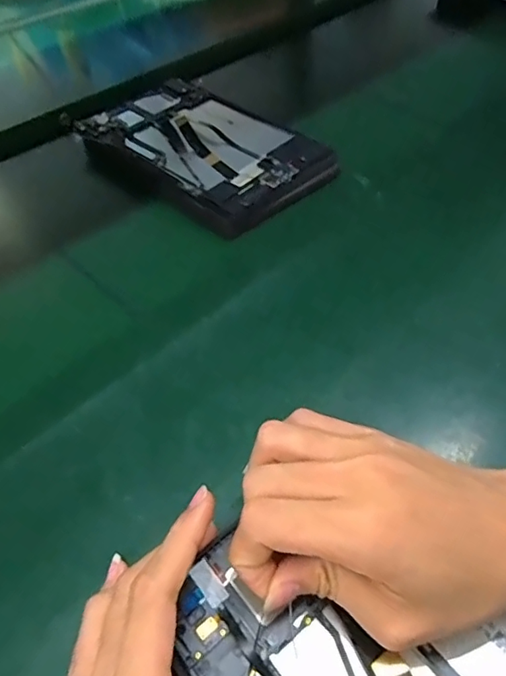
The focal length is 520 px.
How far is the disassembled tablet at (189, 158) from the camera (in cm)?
54.3
